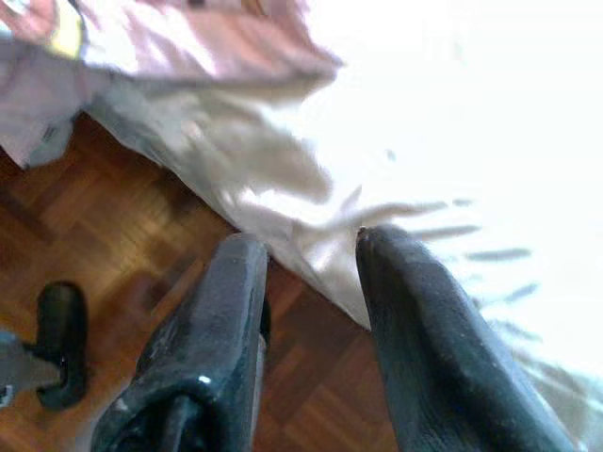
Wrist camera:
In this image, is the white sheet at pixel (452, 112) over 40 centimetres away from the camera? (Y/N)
N
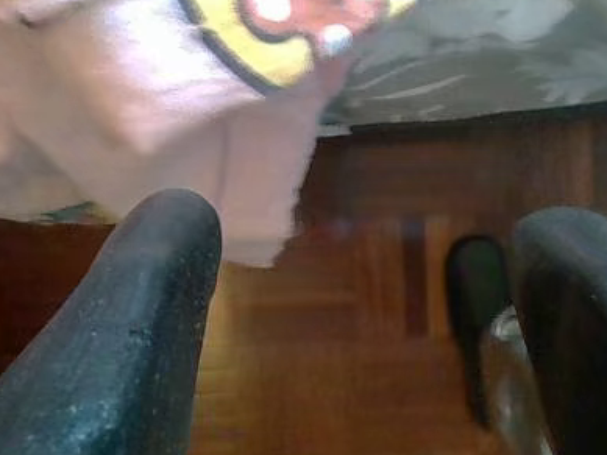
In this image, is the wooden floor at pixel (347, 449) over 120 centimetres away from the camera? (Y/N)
N
